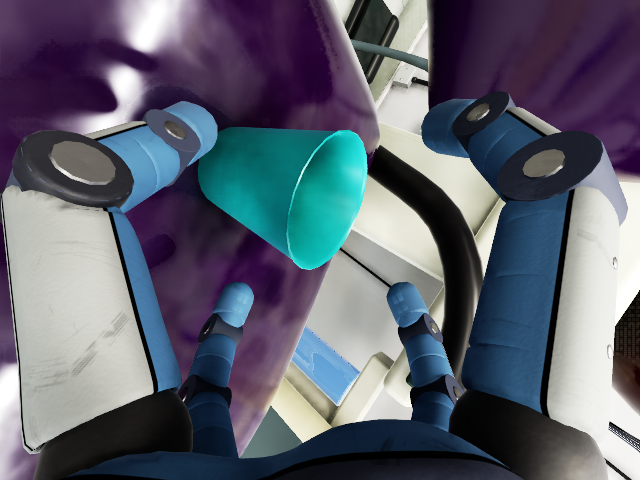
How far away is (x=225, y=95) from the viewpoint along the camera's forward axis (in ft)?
0.508

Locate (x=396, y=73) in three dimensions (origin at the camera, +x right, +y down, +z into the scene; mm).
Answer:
(241, -524, 926)

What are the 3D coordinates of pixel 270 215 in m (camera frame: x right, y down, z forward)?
(-0.021, -0.011, 0.127)

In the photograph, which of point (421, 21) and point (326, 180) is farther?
point (421, 21)

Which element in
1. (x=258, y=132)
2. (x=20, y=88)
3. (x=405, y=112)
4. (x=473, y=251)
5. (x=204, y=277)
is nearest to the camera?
(x=20, y=88)

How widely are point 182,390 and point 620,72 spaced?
0.287m

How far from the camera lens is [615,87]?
0.180m

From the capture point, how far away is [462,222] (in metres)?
0.332

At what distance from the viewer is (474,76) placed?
0.658 feet

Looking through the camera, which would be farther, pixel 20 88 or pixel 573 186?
pixel 20 88

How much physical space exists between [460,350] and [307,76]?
0.949 feet

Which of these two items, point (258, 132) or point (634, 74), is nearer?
point (258, 132)

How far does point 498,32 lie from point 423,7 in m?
1.025

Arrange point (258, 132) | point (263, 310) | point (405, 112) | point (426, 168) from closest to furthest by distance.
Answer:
point (258, 132) → point (263, 310) → point (426, 168) → point (405, 112)

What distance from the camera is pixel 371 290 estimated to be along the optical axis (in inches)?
33.21

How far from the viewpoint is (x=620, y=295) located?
13.00 inches

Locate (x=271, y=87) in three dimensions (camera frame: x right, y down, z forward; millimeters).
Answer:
(-29, -91, 176)

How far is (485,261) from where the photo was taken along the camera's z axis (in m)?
0.401

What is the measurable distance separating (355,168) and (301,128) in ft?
0.228

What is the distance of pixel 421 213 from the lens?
35.5 cm

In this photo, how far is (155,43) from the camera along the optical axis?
0.121m

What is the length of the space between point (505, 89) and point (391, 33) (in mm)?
837

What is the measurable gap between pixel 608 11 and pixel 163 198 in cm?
24.2
